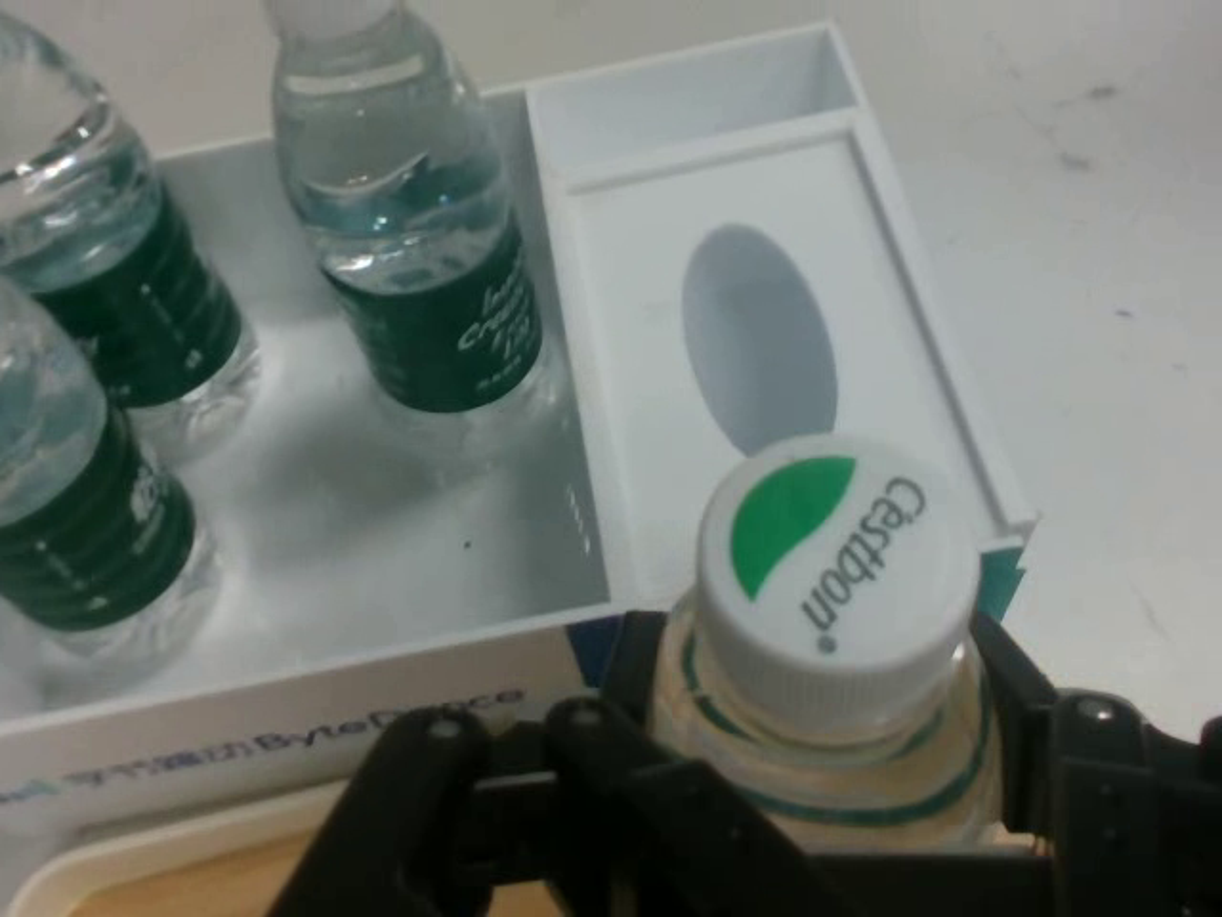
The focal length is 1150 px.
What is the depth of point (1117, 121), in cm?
45.5
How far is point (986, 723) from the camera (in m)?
0.15
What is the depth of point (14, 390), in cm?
27.9
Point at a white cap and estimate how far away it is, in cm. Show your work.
Position in the image: (837, 562)
Opposite edges: (833, 733), (842, 435)
Size in the image = sqrt((842 - 833)^2 + (733 - 435)^2) = 298 px
Real size: about 3.7 cm
Distance = focal length * real size / size in the image = 1150 * 3.7 / 298 = 14.3 cm
